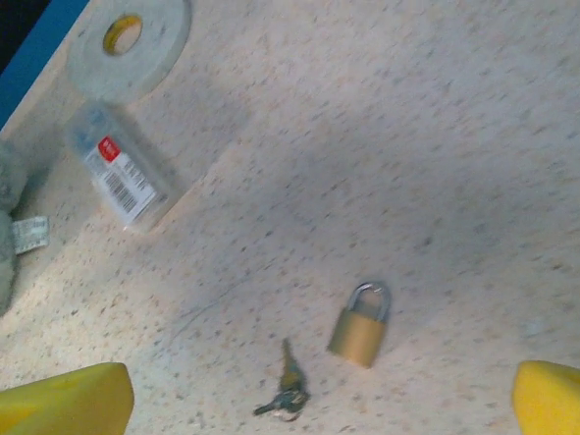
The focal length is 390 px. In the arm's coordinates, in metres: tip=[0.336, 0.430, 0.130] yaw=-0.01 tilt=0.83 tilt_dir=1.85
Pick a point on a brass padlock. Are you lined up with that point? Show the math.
Brass padlock: at (358, 333)
Spot straight below the gripper: (387, 374)
Error right in the image ≈ -0.012 m
Error up in the image ≈ 0.020 m
Image right, in the arm's axes = (cos(yaw), sin(yaw)) = (cos(-0.01), sin(-0.01)) = (1.000, -0.010)
Image up, in the arm's axes = (-sin(yaw), cos(yaw)) = (0.010, 1.000)
Move = error right × image right + error up × image up = -0.012 × (1.000, -0.010) + 0.020 × (0.010, 1.000) = (-0.012, 0.020) m
Goal = tip + move = (0.336, 0.430) + (-0.012, 0.020) = (0.324, 0.450) m
Length of the move = √((-0.012)² + 0.020²) = 0.023 m
Lined up (within 0.02 m)? 0.023 ≥ 0.02, so no
